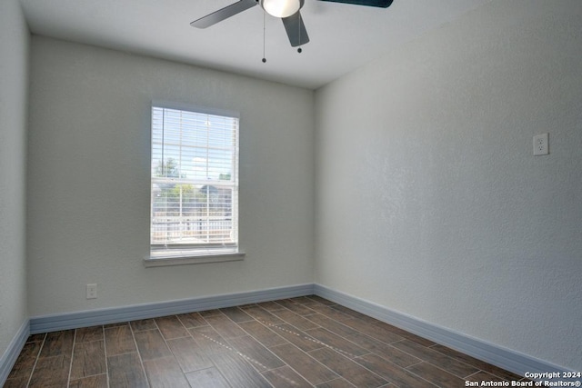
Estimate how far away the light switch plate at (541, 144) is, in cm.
221.9
